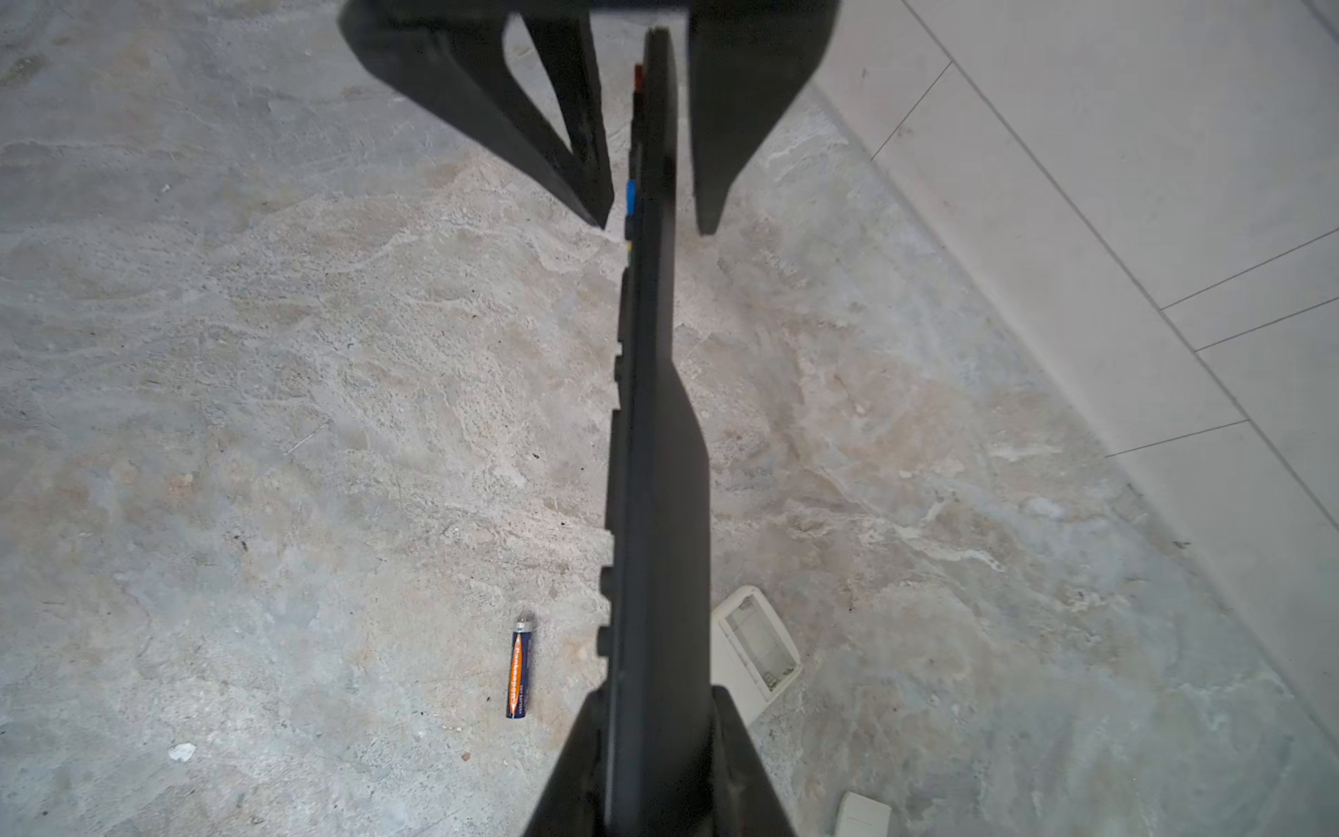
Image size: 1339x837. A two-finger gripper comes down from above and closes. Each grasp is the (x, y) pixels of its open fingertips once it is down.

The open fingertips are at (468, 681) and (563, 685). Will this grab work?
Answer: Yes

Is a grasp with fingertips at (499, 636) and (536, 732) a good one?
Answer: No

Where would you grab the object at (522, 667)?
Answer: [[485, 668], [550, 667]]

